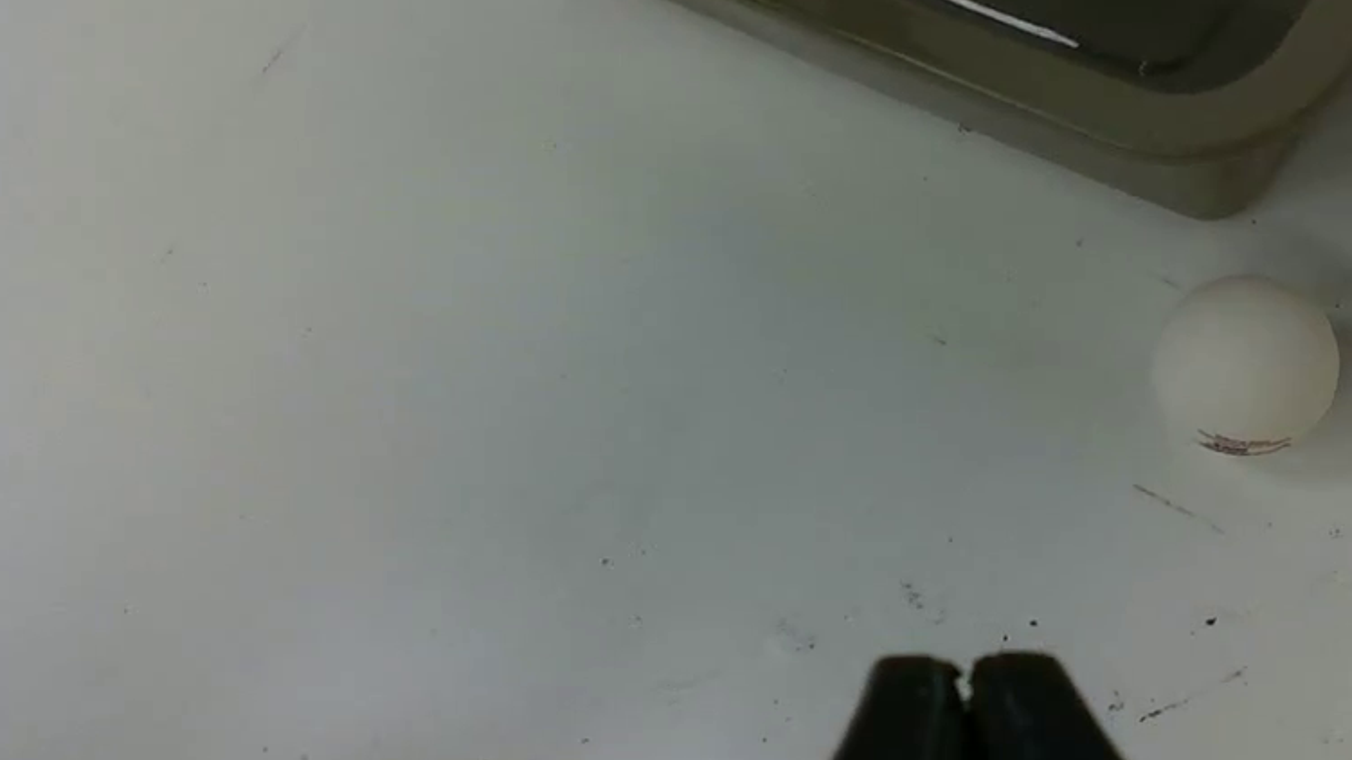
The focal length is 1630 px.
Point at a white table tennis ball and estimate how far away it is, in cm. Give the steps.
Pixel: (1244, 355)
Opposite edges: (1159, 338), (1333, 396)
Apparent size = √((1333 − 1159)² + (396 − 338)²) = 183 px
Actual size ≈ 3.9 cm
Depth = focal length × actual size ÷ apparent size = 1630 × 3.9 ÷ 183 = 34.7 cm
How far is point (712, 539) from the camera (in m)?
0.40
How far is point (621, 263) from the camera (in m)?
0.45
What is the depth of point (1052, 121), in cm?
32.3
